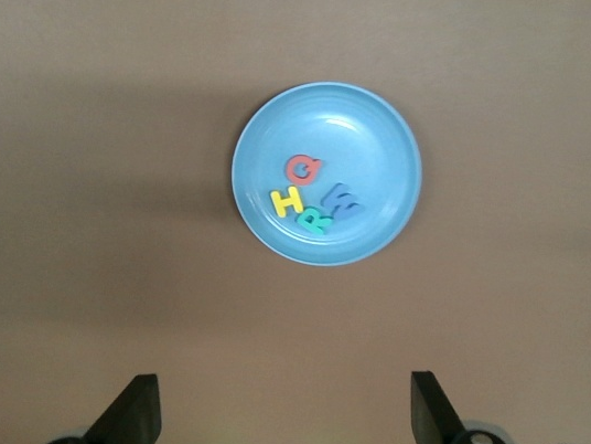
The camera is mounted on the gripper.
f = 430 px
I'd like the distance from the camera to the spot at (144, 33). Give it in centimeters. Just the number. 42.4
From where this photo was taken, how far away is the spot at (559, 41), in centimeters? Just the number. 41.3
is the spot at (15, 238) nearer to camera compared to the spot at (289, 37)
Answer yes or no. no
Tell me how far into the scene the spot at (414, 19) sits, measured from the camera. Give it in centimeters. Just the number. 41.1
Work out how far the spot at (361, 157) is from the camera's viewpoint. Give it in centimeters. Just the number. 45.7
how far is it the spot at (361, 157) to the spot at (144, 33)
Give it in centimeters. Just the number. 24.9
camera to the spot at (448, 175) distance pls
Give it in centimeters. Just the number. 46.3
